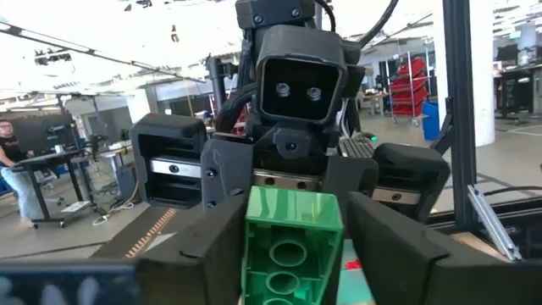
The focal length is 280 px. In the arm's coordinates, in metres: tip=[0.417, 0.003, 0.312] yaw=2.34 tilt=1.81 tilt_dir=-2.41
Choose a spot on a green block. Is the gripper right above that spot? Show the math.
Green block: pixel (292, 219)
Where the gripper would land: (306, 252)
Offset right in the picture: about -0.004 m
Offset up in the picture: about -0.016 m, ignoring height (the point only appears above the landing spot because of the viewpoint)
Picture right, in the arm's axes = (cos(yaw), sin(yaw)) = (cos(2.34), sin(2.34)) = (-0.696, 0.718)
Picture up, in the arm's axes = (-sin(yaw), cos(yaw)) = (-0.718, -0.696)
Move = offset right * picture right + offset up * picture up = -0.004 * (-0.696, 0.718) + (-0.016) * (-0.718, -0.696) = (0.014, 0.008) m
New position = tip + move = (0.417, 0.003) + (0.014, 0.008) = (0.431, 0.011) m
Distance to move = sqrt(0.014^2 + 0.008^2) = 0.016 m
Lined up (within 0.02 m)? 0.016 < 0.02, so yes
